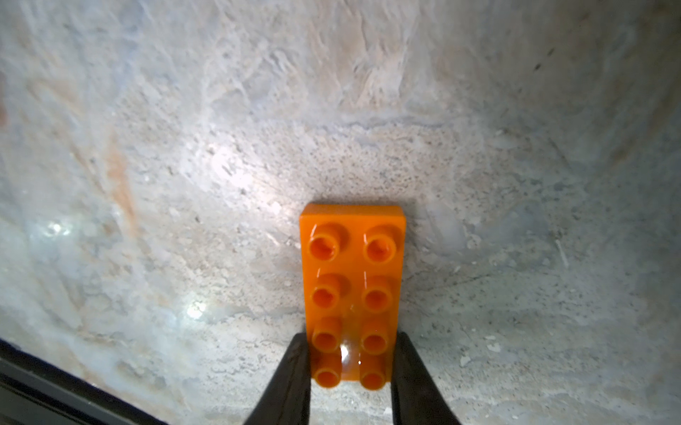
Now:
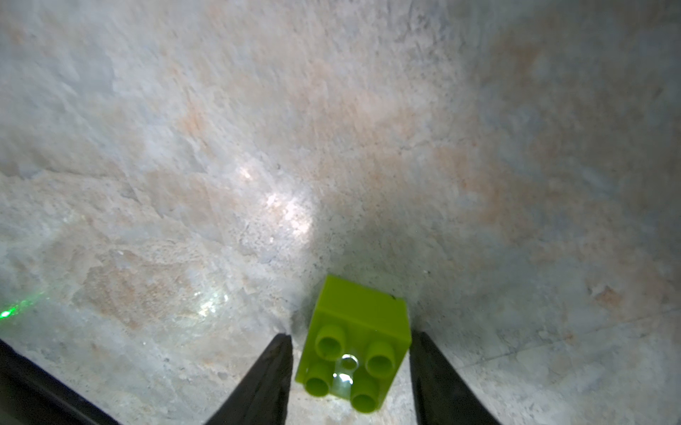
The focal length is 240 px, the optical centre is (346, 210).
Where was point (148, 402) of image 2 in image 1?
out of view
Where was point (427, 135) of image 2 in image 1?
out of view
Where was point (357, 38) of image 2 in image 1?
out of view
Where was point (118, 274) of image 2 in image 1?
out of view
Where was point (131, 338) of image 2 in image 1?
out of view
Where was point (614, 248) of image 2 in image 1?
out of view
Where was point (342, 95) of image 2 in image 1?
out of view
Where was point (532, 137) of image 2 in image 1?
out of view
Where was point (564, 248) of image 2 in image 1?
out of view
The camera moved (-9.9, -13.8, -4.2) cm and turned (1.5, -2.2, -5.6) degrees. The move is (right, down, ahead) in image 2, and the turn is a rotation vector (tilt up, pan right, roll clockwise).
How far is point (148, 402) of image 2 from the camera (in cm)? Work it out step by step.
In image 1: out of view, so can't triangulate
Depth ≈ 12.5 cm
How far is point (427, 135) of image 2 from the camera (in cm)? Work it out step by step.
In image 1: out of view, so can't triangulate
Depth ≈ 7.4 cm
